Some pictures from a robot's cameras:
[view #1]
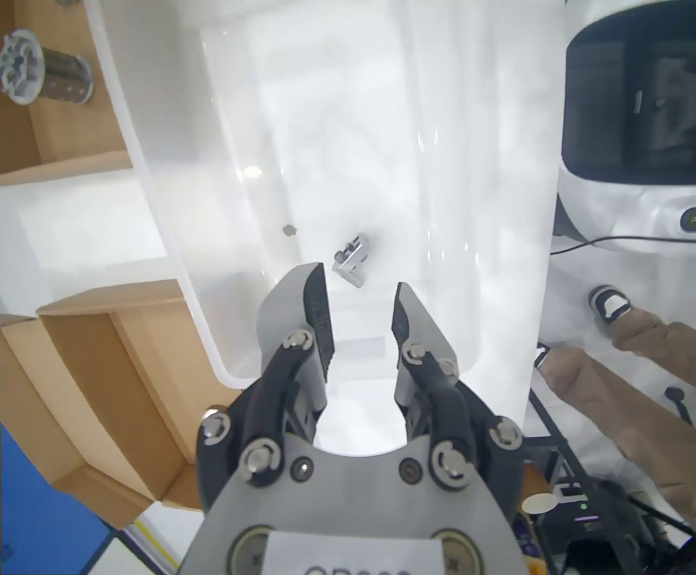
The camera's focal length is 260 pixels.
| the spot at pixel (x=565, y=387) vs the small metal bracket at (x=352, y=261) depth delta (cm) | 53.8 |
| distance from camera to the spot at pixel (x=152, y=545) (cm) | 199.0 |
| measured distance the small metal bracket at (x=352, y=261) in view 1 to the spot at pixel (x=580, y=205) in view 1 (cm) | 52.7 |
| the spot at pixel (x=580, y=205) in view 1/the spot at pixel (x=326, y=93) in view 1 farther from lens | spot at pixel (x=580, y=205) in view 1 |
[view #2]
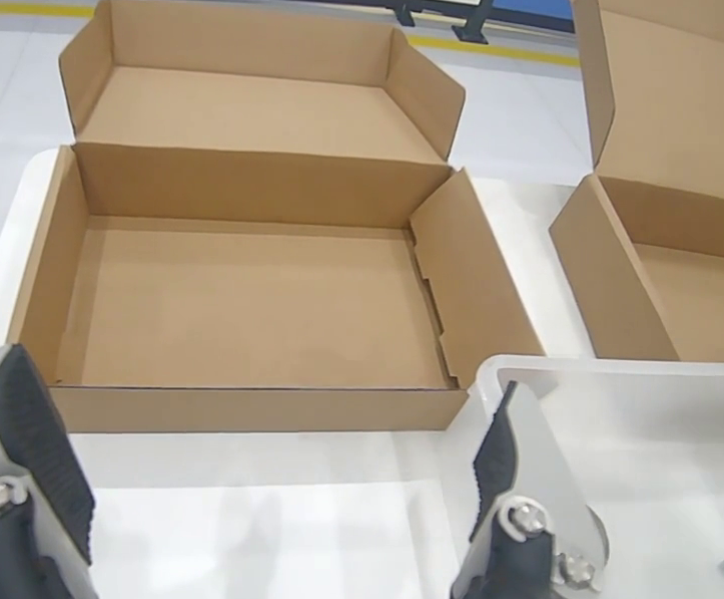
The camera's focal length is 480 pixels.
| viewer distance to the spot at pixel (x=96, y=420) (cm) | 25.7 |
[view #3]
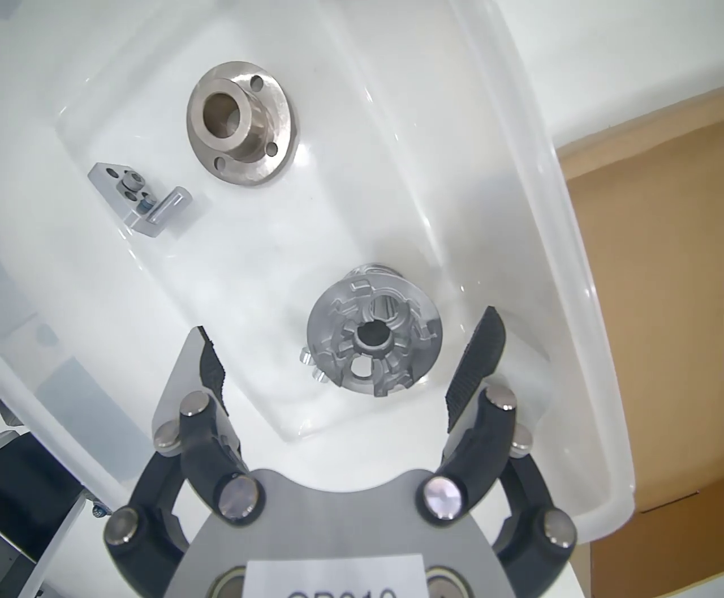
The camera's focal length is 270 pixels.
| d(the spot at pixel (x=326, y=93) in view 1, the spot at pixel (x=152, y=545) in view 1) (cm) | 337.6 |
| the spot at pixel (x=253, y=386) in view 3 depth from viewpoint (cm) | 21.1 |
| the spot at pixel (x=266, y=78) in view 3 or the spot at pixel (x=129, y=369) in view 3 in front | spot at pixel (x=266, y=78) in view 3 |
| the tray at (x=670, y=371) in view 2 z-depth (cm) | 31.9 |
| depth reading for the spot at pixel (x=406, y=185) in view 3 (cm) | 15.3 |
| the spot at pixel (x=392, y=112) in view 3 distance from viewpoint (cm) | 14.1 |
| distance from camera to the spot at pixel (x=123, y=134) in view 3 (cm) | 15.5 |
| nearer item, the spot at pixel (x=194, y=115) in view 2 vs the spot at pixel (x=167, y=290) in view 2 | spot at pixel (x=167, y=290) in view 2 |
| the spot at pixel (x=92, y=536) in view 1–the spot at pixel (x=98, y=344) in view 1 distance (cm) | 247.5 |
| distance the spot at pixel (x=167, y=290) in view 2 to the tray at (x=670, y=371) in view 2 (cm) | 33.8 |
